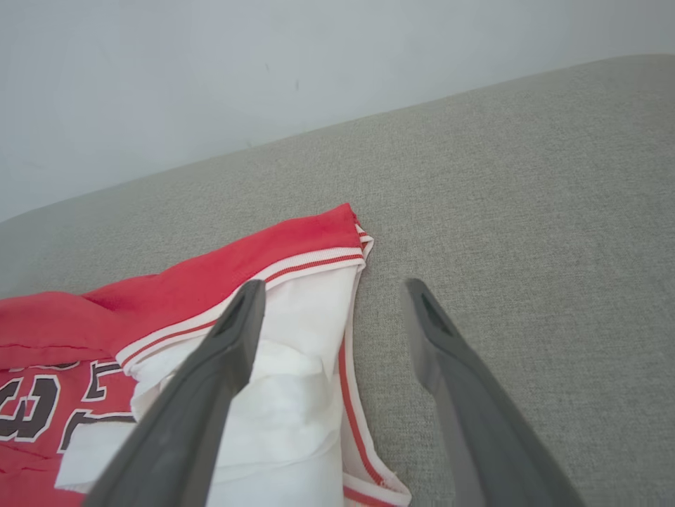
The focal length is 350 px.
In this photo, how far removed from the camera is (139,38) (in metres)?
0.479

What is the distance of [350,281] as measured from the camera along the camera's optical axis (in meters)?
0.195

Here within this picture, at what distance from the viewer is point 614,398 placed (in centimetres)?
13.8

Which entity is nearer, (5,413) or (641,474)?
(641,474)

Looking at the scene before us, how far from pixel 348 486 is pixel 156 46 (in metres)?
0.586

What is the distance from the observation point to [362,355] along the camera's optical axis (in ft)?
0.590

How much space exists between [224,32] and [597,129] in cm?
46.3

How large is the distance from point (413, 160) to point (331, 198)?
0.241 feet

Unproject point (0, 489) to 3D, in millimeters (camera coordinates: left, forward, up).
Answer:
(189, 182, -133)

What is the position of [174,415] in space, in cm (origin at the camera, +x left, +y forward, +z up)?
(3.1, 6.4, -3.0)

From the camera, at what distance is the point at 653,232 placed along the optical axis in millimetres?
179

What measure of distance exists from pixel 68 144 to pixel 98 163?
55mm

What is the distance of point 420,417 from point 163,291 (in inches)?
7.18

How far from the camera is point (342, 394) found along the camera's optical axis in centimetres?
16.3

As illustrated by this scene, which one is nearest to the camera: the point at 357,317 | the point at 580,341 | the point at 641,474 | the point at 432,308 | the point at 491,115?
the point at 432,308

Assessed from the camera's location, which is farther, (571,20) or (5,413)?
(571,20)

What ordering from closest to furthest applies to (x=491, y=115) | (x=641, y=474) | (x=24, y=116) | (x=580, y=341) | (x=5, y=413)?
(x=641, y=474) → (x=580, y=341) → (x=5, y=413) → (x=491, y=115) → (x=24, y=116)

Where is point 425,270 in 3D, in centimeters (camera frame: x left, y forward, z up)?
(-5.1, 20.1, -1.0)

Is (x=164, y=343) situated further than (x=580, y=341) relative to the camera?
Yes

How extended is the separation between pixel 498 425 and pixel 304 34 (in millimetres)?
523

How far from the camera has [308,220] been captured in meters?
0.225

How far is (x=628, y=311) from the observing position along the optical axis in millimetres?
157

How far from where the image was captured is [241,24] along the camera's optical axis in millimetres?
459
